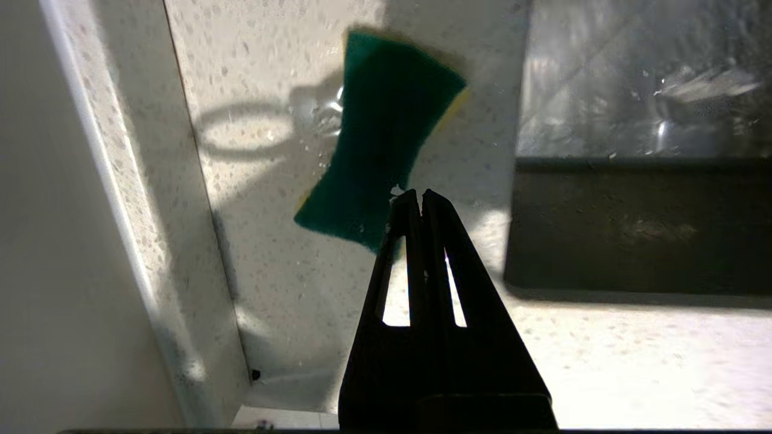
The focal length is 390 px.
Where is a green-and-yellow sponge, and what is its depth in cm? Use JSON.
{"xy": [386, 144], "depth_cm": 16.9}
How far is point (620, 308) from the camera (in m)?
0.219
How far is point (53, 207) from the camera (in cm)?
14.4
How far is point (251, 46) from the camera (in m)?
0.182
